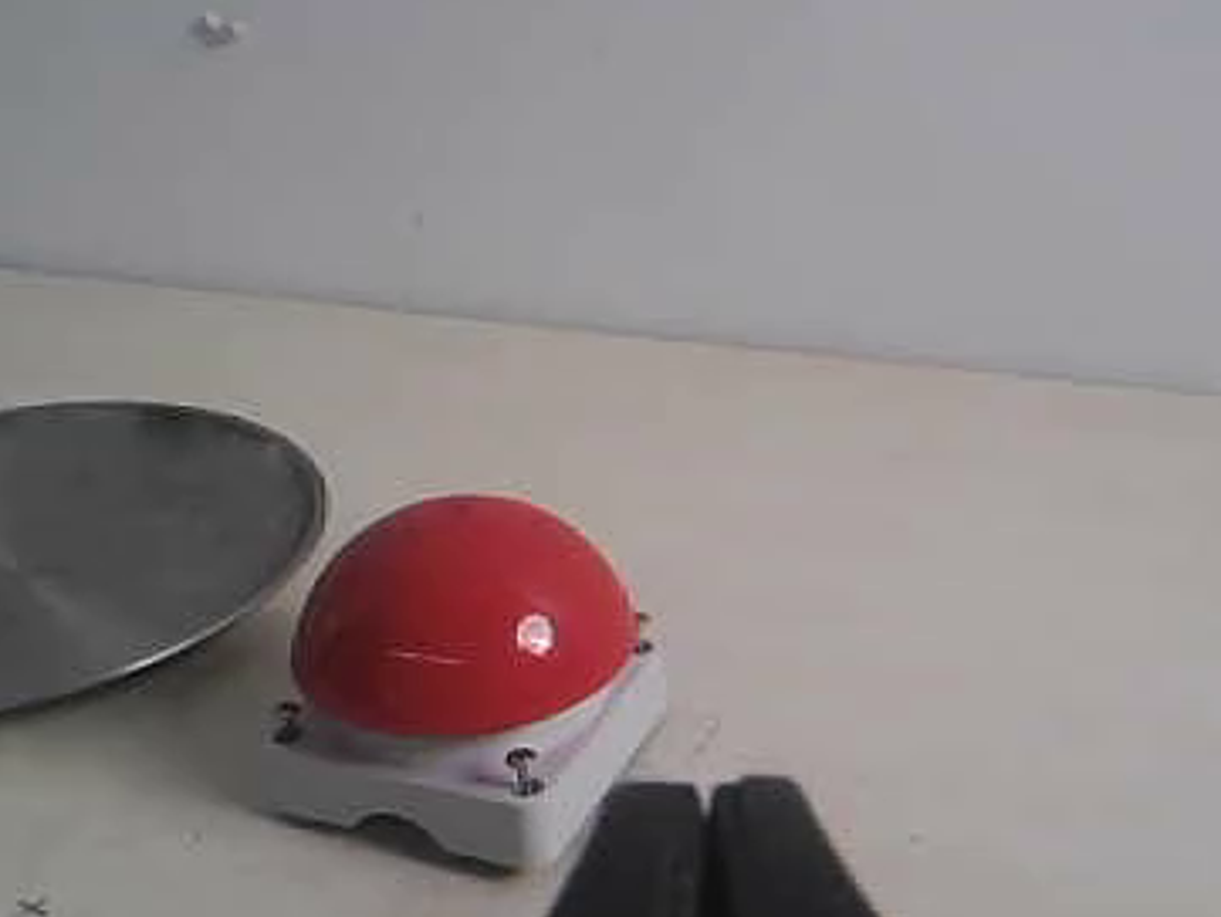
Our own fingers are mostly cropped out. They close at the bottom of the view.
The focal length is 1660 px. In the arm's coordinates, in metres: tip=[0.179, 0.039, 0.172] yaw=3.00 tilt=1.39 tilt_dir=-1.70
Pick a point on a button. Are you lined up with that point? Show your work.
Button: pixel (461, 658)
Spot straight below the gripper: below the image
Error right in the image: about -0.060 m
Error up in the image: about 0.234 m
Image right, in the arm's axes = (cos(yaw), sin(yaw)) = (cos(3.00), sin(3.00)) = (-0.990, 0.141)
Image up, in the arm's axes = (-sin(yaw), cos(yaw)) = (-0.141, -0.990)
Move = error right * image right + error up * image up = -0.060 * (-0.990, 0.141) + 0.234 * (-0.141, -0.990) = (0.026, -0.240) m
Goal = tip + move = (0.179, 0.039) + (0.026, -0.240) = (0.205, -0.201) m
Length of the move = sqrt(0.026^2 + (-0.240)^2) = 0.241 m
Lined up (within 0.02 m)? 0.241 >= 0.02, so no
